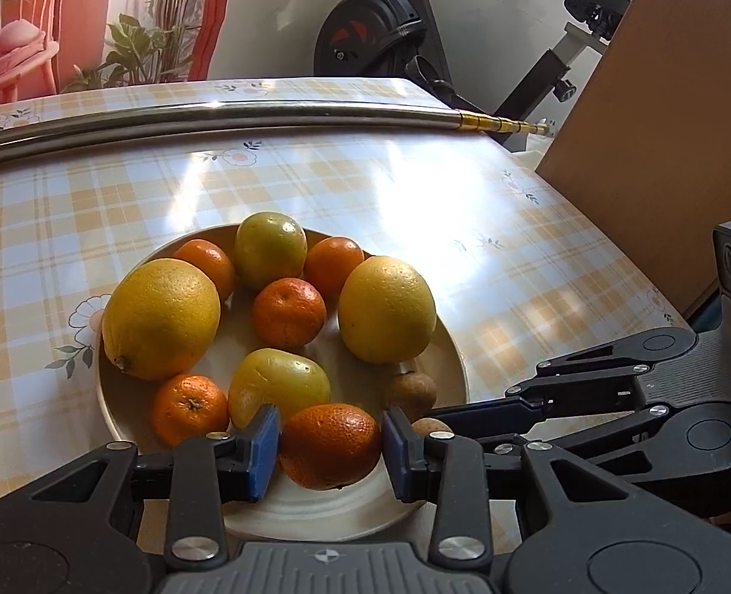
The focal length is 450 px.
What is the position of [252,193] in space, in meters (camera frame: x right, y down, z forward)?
(-0.088, -0.083, 0.342)

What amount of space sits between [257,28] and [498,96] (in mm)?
828

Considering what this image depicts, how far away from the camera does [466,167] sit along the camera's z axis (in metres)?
0.504

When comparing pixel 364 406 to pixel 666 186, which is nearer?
pixel 364 406

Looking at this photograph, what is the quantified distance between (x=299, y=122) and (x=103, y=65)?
0.567 m

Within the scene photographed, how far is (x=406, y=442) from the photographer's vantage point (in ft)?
0.374

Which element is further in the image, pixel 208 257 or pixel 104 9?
pixel 104 9

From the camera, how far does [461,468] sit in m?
0.089

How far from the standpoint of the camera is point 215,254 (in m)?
0.231

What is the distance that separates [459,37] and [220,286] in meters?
1.396

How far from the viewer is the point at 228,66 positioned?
135.1 centimetres

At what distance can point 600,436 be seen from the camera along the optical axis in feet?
0.441

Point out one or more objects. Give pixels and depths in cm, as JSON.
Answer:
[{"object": "metal rail", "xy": [216, 115], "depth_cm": 36.9}, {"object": "plate", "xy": [313, 510], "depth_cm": 18.2}, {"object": "exercise bike", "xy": [397, 39], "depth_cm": 109.9}, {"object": "bench", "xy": [5, 263], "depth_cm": 21.4}]

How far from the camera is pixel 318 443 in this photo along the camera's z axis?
13.7cm

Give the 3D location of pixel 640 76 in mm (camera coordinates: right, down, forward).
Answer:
(369, -290, 461)

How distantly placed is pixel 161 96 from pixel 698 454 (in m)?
0.517

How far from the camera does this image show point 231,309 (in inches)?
9.70

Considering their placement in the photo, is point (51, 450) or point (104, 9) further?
point (104, 9)
